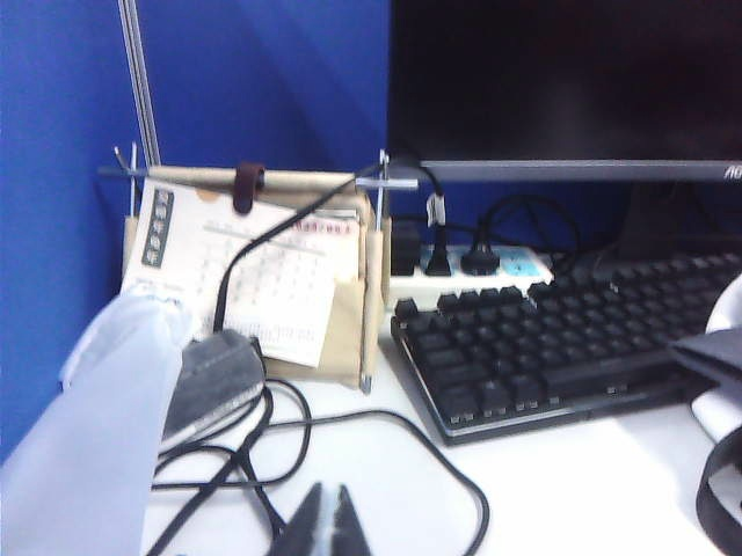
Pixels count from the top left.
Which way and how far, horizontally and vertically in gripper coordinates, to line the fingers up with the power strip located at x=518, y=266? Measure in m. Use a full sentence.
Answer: The gripper should go 0.138 m to the right and 0.156 m down.
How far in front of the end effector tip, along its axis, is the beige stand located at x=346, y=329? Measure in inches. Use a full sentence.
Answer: The approach depth from the fingertips to the beige stand located at x=346, y=329 is about 9.7 in.
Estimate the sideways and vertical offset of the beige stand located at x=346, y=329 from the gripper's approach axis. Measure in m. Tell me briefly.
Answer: Move 0.018 m to the left and 0.134 m down.
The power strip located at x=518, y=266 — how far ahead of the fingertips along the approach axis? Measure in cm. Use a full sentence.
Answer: The remaining forward travel before the fingers are even with the power strip located at x=518, y=266 is 38.6 cm.
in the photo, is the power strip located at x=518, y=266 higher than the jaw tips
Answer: Yes.
